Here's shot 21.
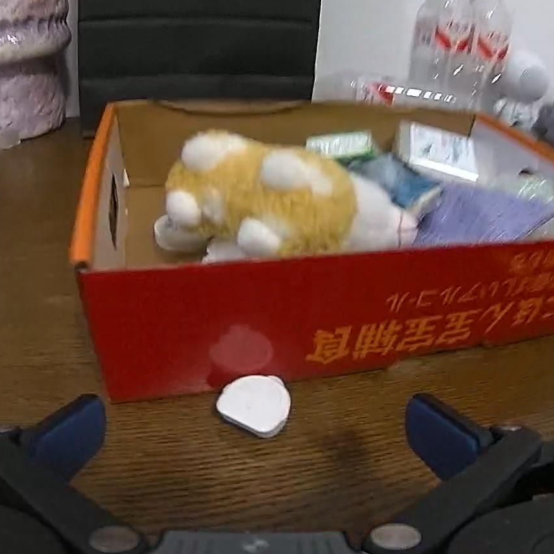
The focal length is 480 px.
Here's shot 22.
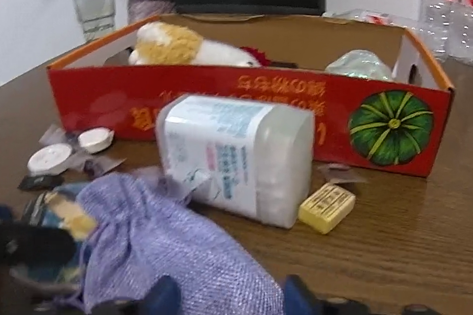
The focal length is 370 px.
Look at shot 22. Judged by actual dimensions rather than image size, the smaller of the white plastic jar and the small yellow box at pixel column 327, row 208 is the small yellow box.
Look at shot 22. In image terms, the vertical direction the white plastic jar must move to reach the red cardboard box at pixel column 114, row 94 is up.
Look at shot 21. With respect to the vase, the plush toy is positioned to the right in the frame.
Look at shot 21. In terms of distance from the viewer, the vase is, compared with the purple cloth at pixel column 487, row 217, farther.
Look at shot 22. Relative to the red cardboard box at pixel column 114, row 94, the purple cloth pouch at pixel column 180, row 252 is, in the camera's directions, 0.07 m to the right, 0.11 m down and 0.13 m back.
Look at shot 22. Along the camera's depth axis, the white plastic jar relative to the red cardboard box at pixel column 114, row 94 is closer.
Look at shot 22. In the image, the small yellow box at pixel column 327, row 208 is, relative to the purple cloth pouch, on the right.
